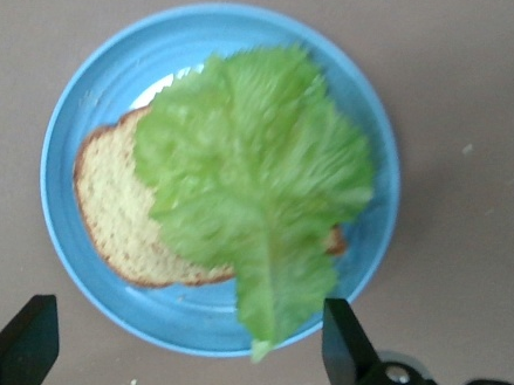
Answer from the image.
### Tap the bread at (111, 213) on its left side, camera view. Does the bread at (111, 213) end up farther or closer, relative to the leaf at (258, 170)?
Closer

### Quick one: tapping the bread at (111, 213) to move it farther from the leaf at (258, 170). left or right side, as seen in the image?
Right

